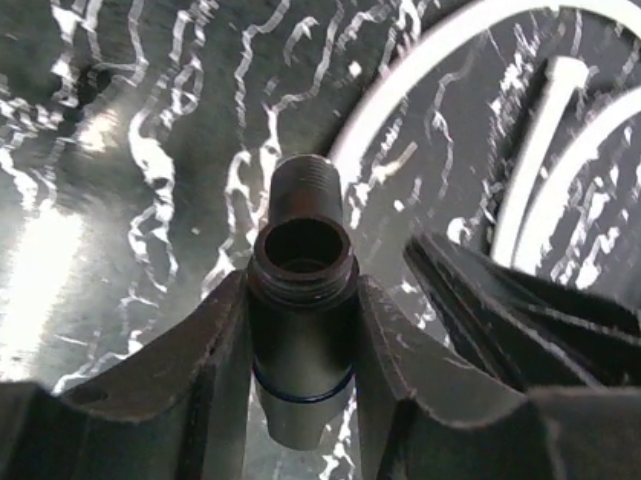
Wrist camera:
<question>For the black fitting located at (288, 321), is its width over 1 centimeter? True or false?</question>
<answer>true</answer>
<question>The black fitting located at (288, 321) — real length? (in cm)</question>
<answer>7.6 centimeters</answer>
<question>distance from camera to the black fitting located at (288, 321)? (in cm)</question>
<answer>12.2 centimeters</answer>
<question>Give the 3D distance separating the black fitting located at (288, 321) and the white hose located at (519, 239). (in cm)</question>
<answer>35.4 centimeters</answer>
<question>What's the depth of the white hose located at (519, 239) in this frame? (in cm)</question>
<answer>43.8 centimeters</answer>
